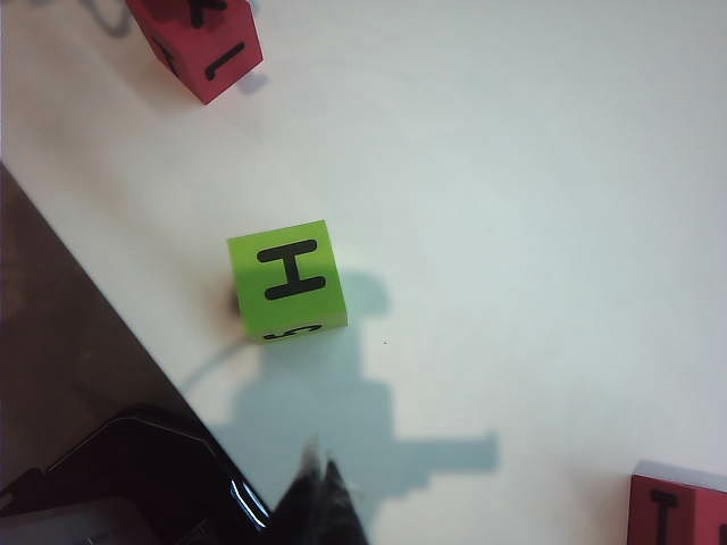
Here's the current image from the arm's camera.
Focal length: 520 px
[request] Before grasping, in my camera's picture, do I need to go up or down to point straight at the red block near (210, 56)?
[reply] Up.
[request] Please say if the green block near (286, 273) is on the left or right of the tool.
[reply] Left.
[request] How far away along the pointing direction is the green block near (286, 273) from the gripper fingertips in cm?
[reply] Around 15.7 cm.
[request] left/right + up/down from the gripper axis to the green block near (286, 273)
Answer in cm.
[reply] Left by 3.6 cm, then down by 5.4 cm.
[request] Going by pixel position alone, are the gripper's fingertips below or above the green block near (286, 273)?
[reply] Below.
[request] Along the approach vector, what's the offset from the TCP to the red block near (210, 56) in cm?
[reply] Around 26.0 cm.
